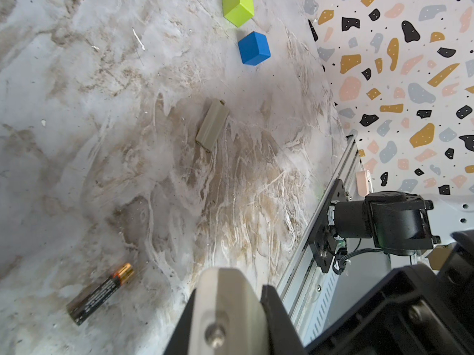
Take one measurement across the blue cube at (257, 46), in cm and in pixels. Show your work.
True size ≈ 4.0 cm
Opposite edges: (239, 52), (268, 44)
Size in the image = √((268 - 239)² + (52 - 44)²) = 30 px
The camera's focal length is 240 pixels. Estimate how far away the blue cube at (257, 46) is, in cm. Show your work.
Distance from the camera = focal length × true size / size in the image = 240 × 4.0 / 30 = 32.0 cm
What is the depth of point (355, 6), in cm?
56.6
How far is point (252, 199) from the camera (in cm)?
30.4
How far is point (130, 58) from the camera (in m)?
0.212
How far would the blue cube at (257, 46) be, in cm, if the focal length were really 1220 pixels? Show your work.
Distance from the camera = focal length × true size / size in the image = 1220 × 4.0 / 30 = 162.7 cm
